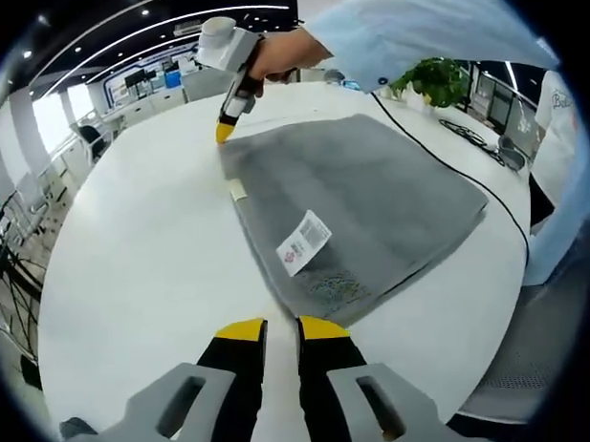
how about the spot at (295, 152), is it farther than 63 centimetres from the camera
No.

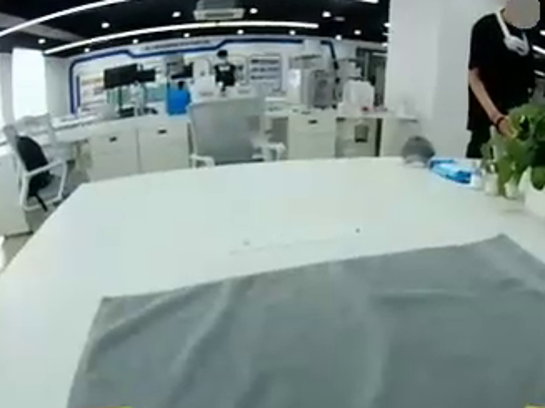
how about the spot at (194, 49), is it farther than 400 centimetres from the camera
Yes.

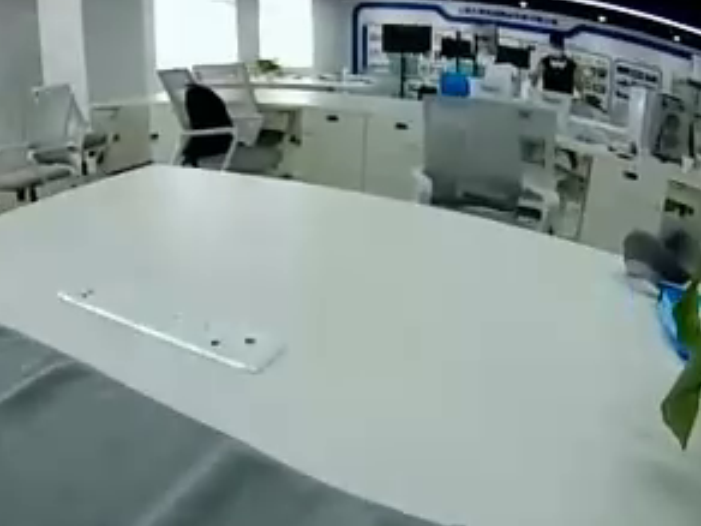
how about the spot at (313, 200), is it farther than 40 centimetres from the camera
Yes.

